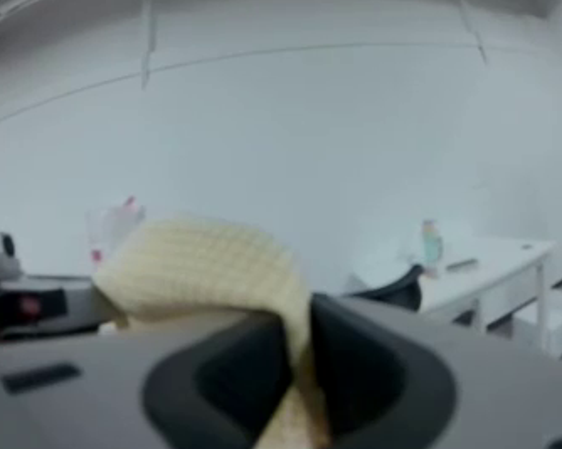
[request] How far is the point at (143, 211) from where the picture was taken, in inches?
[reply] 54.0 inches
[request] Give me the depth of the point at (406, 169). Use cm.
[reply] 136.6 centimeters
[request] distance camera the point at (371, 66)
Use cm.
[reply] 130.0 centimeters
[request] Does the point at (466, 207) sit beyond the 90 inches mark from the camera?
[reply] No
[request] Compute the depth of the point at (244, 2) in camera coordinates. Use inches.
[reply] 50.2 inches
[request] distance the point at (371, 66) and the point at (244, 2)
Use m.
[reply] 0.960 meters
